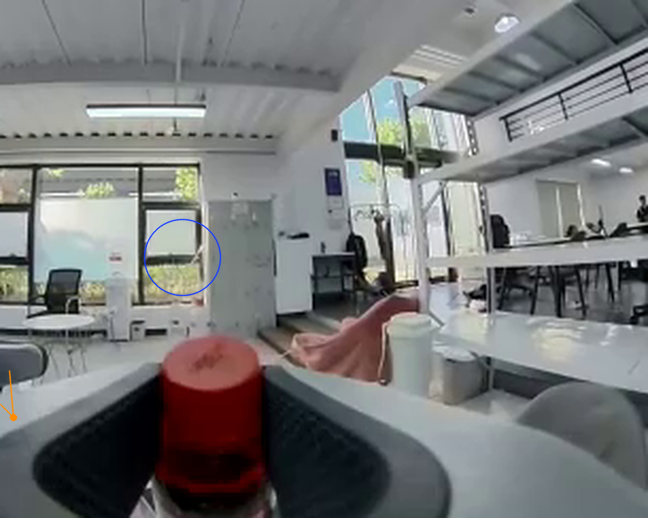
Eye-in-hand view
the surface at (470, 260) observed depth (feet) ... 5.0
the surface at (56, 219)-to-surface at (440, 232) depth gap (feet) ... 10.5
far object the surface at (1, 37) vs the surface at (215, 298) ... surface at (215, 298)
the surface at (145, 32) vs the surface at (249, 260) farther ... surface at (249, 260)
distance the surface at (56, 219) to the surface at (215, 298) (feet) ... 8.7
